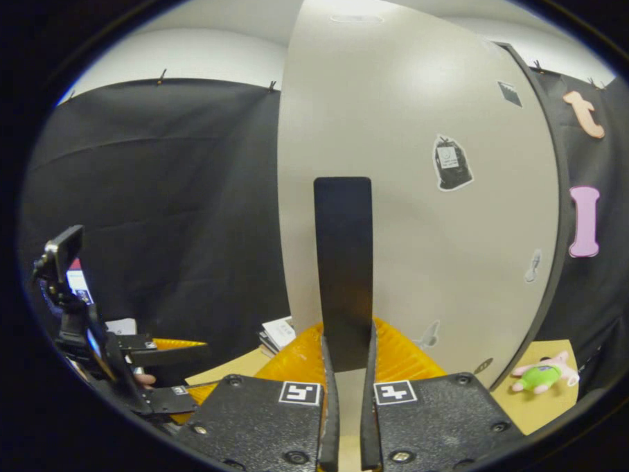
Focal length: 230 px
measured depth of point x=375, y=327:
4.5 inches.
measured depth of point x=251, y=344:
33.4 inches.
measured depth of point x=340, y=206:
4.0 inches.
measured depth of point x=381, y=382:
2.7 inches.
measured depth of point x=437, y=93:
4.4 inches.
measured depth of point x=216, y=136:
28.7 inches.
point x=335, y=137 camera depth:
4.8 inches.
